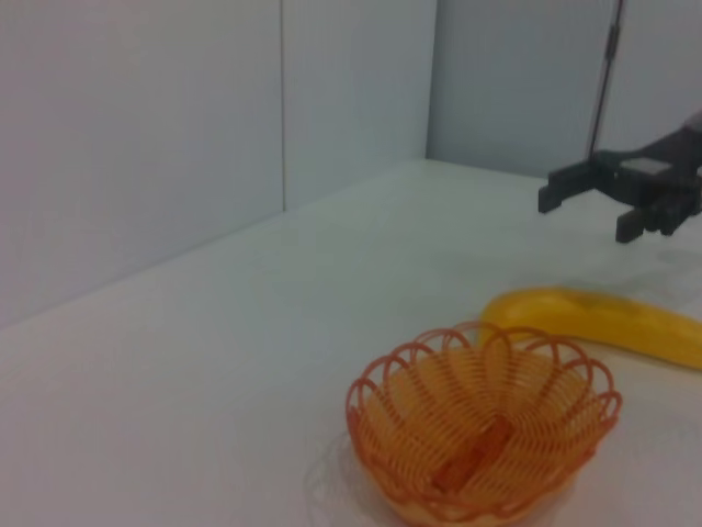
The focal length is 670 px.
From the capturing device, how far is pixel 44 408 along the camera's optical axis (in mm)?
448

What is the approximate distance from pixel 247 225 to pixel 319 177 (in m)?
0.138

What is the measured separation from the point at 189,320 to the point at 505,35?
0.660 metres

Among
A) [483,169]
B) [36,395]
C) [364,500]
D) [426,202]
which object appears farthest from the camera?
[483,169]

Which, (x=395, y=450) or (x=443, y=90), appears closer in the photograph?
(x=395, y=450)

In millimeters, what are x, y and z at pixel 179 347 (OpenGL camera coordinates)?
(-128, -63, -522)

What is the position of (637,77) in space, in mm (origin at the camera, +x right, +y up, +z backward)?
(392, 252, -900)

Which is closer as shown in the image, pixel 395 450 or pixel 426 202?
pixel 395 450

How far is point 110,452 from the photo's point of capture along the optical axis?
409 millimetres

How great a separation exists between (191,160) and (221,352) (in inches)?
8.83

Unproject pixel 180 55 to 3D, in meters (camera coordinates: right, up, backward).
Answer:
(-0.147, 0.190, -0.608)

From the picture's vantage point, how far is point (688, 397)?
47.8 cm

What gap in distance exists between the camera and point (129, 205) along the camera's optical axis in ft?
1.982

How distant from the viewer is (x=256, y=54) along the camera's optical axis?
0.691 meters

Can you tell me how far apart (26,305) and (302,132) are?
1.228 feet

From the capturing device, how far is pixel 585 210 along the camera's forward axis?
85.6cm

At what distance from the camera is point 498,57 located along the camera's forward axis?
982mm

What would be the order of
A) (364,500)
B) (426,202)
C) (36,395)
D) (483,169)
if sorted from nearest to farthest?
(364,500) → (36,395) → (426,202) → (483,169)

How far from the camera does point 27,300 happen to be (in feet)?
1.774

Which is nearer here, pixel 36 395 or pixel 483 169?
pixel 36 395

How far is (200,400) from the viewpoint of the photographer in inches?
18.12

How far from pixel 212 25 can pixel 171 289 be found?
0.249 meters

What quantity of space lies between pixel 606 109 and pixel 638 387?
0.558 meters
